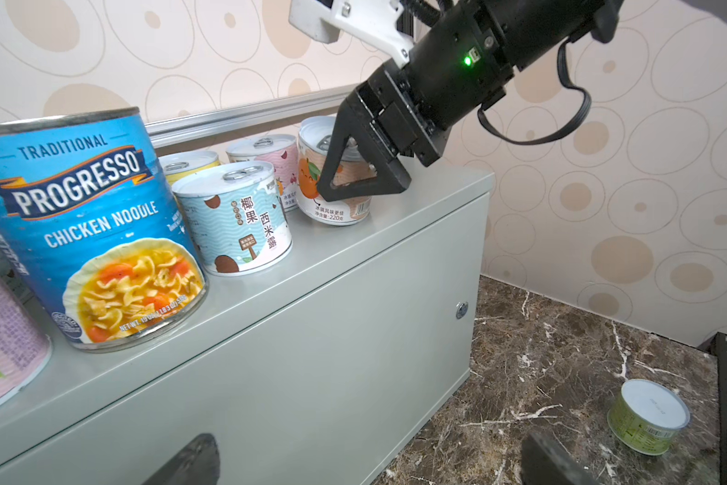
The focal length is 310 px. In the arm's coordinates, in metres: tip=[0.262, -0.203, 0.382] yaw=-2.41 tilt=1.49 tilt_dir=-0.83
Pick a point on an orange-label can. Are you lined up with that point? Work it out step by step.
Orange-label can: pixel (337, 213)
Where the gripper would land, going straight down: below the image
Error right in the image ≈ -0.027 m
Error up in the image ≈ 0.208 m
Image right, in the arm's axes = (cos(yaw), sin(yaw)) = (cos(-2.41), sin(-2.41)) = (-0.744, -0.668)
Image up, in the arm's axes = (-sin(yaw), cos(yaw)) = (0.668, -0.744)
Move = error right × image right + error up × image up = -0.027 × (-0.744, -0.668) + 0.208 × (0.668, -0.744) = (0.159, -0.137) m
Target = tip + move = (0.262, -0.203) + (0.159, -0.137) = (0.421, -0.340) m
Length of the move = √(0.159² + (-0.137)²) = 0.210 m
Lined up (within 0.02 m)? 0.210 ≥ 0.02, so no
